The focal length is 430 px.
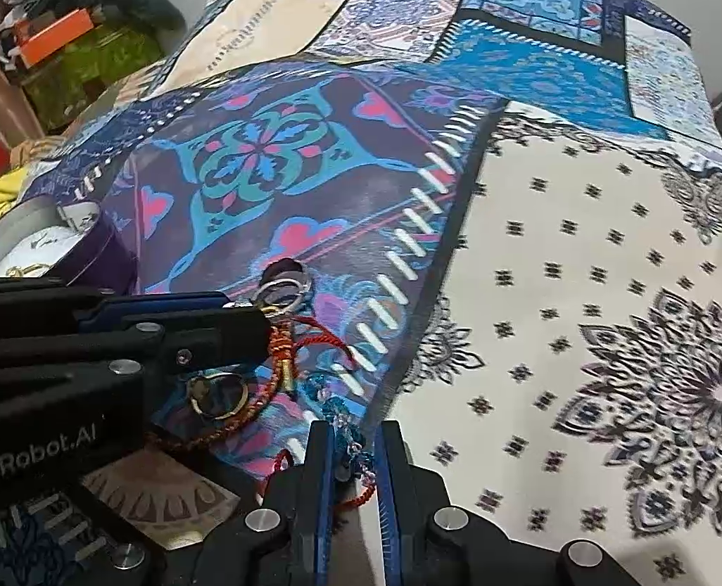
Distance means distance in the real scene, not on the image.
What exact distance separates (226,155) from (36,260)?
0.365 ft

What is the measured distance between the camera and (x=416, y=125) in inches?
7.94

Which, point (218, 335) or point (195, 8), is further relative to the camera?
point (195, 8)

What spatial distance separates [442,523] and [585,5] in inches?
26.35

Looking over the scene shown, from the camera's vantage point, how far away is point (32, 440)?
0.173 feet

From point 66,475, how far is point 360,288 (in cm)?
12.2

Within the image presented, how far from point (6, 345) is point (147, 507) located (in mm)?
69

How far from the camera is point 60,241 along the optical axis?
0.17 m

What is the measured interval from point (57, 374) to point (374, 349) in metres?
0.11

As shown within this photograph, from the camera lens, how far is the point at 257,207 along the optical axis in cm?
19.0

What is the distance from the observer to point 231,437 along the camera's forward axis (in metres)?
0.13

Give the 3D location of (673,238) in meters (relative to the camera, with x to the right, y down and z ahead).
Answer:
(0.132, -0.026, 0.148)

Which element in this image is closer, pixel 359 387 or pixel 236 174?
pixel 359 387

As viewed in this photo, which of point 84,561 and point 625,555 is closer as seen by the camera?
point 625,555

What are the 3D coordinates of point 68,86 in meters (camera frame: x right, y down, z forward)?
(-1.061, -0.795, 1.206)

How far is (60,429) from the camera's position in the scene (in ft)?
0.19

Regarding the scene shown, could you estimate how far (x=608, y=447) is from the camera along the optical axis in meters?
0.10

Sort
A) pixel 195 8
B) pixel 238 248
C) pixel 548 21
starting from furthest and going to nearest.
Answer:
pixel 195 8, pixel 548 21, pixel 238 248

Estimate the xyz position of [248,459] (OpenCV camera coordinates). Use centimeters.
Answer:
(-3.4, 5.0, 12.1)

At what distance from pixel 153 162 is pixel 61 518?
19.6 cm

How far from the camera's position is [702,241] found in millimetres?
146

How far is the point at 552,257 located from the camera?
0.520ft

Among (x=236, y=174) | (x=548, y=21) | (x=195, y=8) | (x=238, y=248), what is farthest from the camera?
(x=195, y=8)
